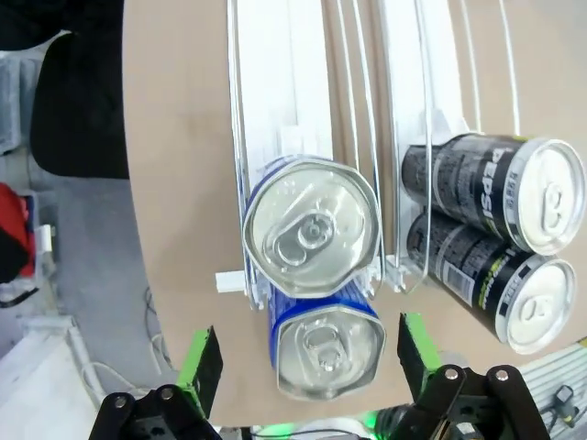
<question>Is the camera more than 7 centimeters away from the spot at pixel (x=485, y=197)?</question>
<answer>yes</answer>
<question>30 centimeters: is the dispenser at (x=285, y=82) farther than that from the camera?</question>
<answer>no</answer>
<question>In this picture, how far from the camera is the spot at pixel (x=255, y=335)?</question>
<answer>around 28.7 centimeters</answer>
